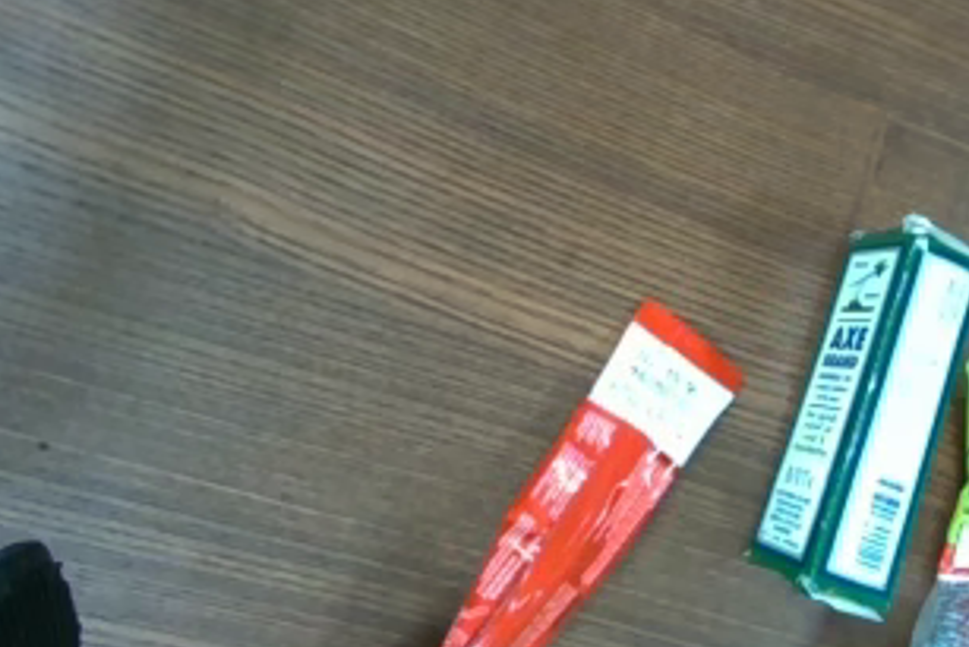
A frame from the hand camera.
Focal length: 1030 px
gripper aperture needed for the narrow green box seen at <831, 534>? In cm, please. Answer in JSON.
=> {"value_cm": 3.6}
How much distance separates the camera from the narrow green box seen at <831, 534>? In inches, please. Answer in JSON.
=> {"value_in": 9.9}
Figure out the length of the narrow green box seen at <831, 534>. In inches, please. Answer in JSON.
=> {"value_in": 3.8}
